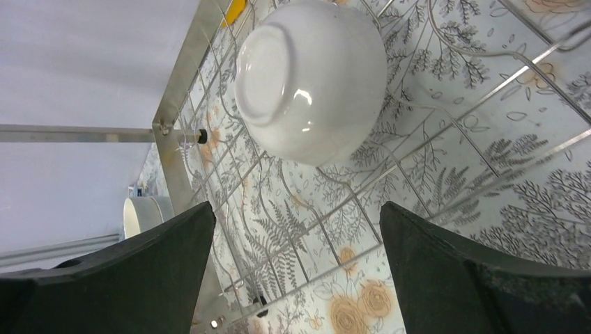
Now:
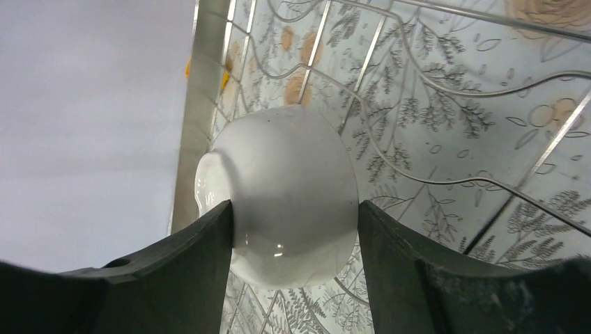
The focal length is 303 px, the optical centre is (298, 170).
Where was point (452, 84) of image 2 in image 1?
[463, 42]
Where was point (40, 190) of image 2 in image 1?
[22, 90]
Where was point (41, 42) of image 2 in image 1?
out of view
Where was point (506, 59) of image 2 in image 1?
[511, 26]
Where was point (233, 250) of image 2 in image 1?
moved
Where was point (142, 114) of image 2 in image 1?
[143, 31]
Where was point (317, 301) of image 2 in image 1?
[303, 221]
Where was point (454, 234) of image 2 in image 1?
[437, 165]
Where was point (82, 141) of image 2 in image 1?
[76, 46]
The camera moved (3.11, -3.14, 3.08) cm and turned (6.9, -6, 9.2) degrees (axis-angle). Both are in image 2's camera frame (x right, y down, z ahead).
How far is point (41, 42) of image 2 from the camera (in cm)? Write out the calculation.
Match in image 1: out of view, so can't triangulate
Estimated depth: about 34.8 cm
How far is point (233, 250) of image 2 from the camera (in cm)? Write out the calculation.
Match in image 1: it moved, so can't triangulate
Estimated depth: about 13.8 cm
